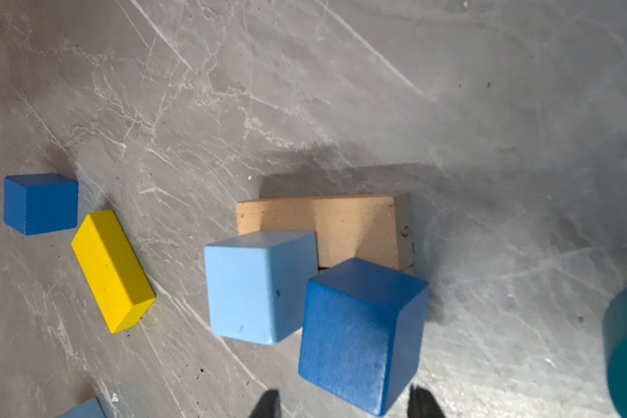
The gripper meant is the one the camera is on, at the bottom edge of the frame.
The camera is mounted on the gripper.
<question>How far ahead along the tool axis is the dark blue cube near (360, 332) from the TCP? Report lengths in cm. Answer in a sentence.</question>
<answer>The remaining forward travel before the fingers are even with the dark blue cube near (360, 332) is 2.3 cm.</answer>
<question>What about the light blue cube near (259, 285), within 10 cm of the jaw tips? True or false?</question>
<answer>true</answer>
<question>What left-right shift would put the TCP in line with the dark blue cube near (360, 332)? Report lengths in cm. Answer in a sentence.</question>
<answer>Laterally, the dark blue cube near (360, 332) lies away from the gripper tips by 0.5 cm to the right.</answer>
